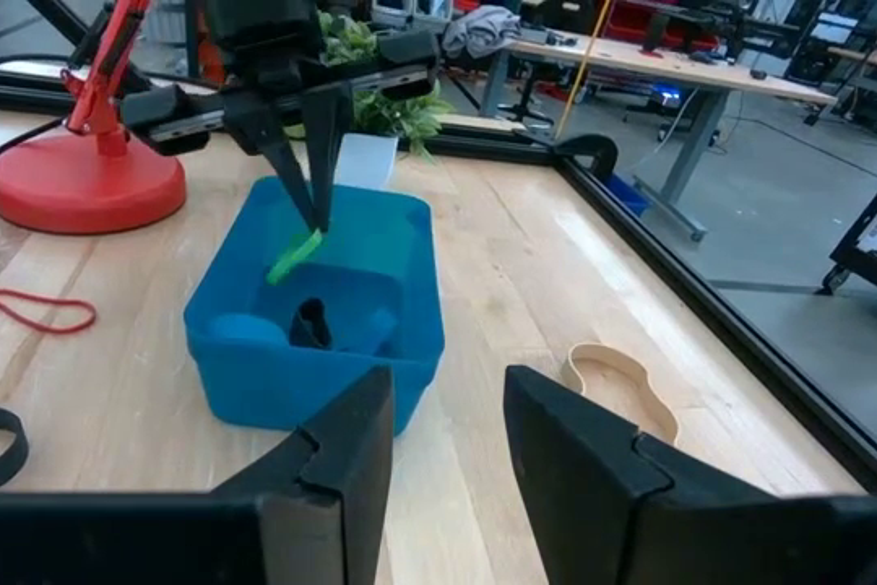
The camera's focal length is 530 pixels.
The gap between the jaw tips and the teal-blue bin at pixel (272, 381) is about 16 centimetres.
